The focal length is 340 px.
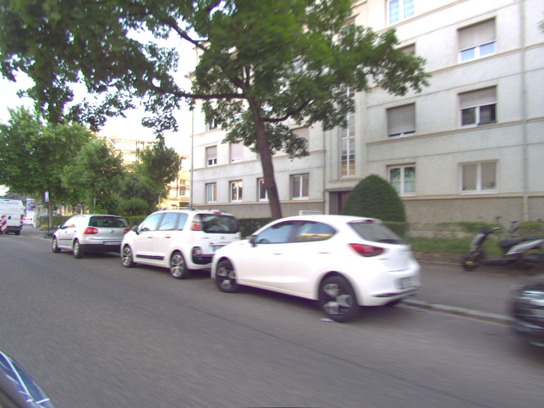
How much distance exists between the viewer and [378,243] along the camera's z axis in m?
4.60

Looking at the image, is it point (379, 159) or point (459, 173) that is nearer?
point (459, 173)

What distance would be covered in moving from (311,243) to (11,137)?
112 feet

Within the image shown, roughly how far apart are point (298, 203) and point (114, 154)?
14.5 m

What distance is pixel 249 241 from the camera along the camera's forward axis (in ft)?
18.9

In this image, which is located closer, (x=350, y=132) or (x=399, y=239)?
(x=399, y=239)

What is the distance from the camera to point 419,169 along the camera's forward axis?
16737 mm

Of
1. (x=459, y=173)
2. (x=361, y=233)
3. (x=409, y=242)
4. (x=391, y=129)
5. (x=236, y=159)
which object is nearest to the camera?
(x=361, y=233)

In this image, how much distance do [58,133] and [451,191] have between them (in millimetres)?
31261

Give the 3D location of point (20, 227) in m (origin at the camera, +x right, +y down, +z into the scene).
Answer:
(-18.03, 1.66, 25.02)

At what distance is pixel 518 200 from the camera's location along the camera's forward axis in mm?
13876

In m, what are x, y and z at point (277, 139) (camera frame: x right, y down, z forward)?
(0.31, -3.10, 16.85)

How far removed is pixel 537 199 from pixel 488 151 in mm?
2710

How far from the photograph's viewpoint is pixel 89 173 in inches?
925

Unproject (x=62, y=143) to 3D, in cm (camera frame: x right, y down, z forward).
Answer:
(-1853, -521, 3069)

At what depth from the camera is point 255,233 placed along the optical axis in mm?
6054

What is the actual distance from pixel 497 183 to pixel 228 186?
18.2 meters

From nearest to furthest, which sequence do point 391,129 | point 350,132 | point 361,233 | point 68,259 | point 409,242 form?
point 361,233
point 409,242
point 68,259
point 391,129
point 350,132

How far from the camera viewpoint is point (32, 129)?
29695 mm

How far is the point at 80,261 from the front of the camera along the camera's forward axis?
36.0ft

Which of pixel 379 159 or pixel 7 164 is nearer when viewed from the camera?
pixel 379 159

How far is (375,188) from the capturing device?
1295 cm

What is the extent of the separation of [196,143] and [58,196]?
47.1ft
